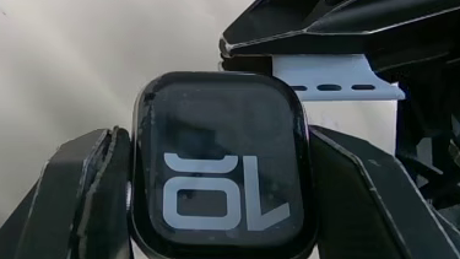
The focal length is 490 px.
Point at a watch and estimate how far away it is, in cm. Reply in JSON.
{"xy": [222, 214], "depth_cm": 8.5}
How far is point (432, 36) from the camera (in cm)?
10.7
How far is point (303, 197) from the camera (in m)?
0.087
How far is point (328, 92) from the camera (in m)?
0.100
